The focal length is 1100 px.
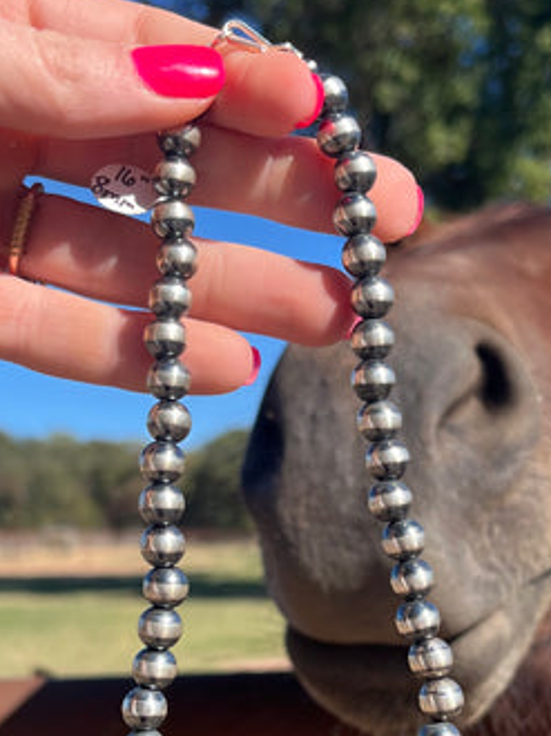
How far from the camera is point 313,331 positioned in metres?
1.16

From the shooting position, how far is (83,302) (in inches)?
49.0

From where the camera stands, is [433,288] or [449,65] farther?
[449,65]

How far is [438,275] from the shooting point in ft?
4.71

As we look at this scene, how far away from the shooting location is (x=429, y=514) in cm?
117

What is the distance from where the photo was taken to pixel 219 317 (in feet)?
3.88

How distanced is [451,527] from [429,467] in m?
0.07

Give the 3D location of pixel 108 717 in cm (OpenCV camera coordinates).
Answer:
(-19, 40, 122)

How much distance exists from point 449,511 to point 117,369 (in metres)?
0.40

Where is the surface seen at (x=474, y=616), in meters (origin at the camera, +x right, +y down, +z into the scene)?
(0.22, 0.27, 1.18)

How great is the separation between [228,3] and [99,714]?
15811 millimetres

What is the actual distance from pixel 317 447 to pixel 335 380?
9 cm

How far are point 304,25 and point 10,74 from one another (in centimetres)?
1511

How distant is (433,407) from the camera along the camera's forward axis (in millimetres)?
1192

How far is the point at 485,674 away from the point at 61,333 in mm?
600

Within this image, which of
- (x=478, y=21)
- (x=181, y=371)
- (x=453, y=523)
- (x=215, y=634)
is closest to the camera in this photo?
(x=181, y=371)

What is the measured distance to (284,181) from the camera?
116 centimetres

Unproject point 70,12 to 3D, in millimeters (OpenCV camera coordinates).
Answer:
(-202, -346, 1147)

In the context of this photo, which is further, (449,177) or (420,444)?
(449,177)

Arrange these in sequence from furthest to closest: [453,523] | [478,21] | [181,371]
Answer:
[478,21] → [453,523] → [181,371]

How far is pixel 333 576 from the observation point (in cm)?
112

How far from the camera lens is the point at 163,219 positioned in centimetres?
103

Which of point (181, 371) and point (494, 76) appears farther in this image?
point (494, 76)
